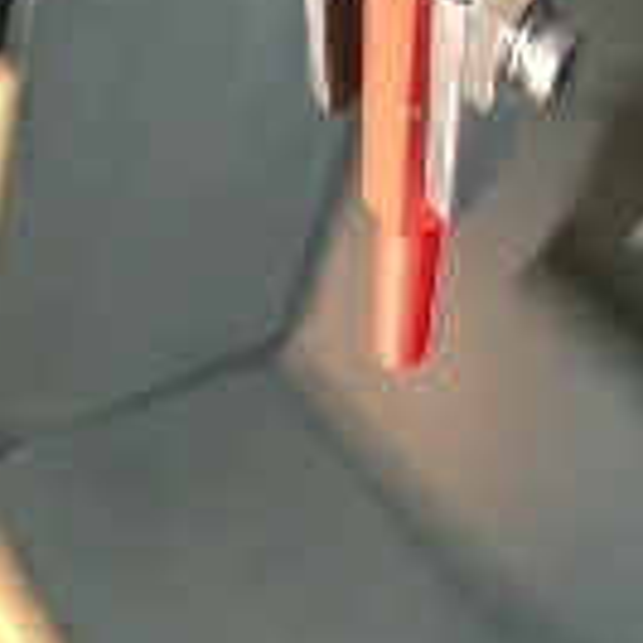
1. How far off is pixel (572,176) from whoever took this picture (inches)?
16
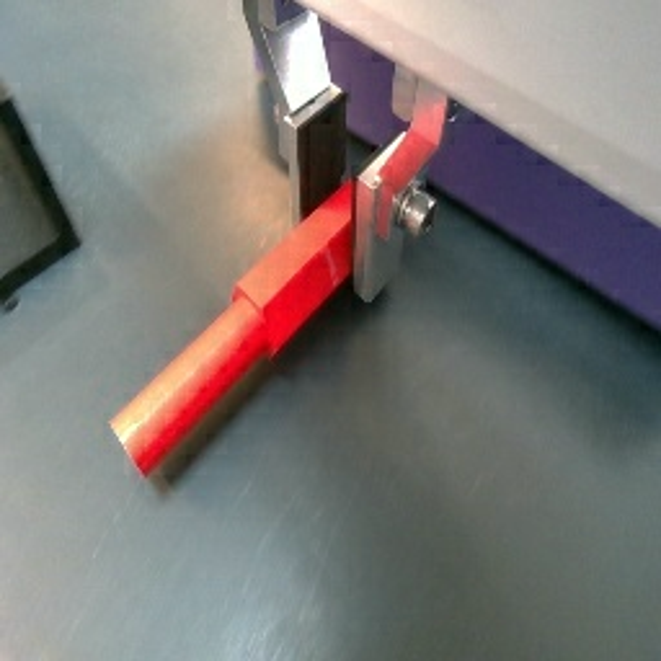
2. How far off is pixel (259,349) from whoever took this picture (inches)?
5
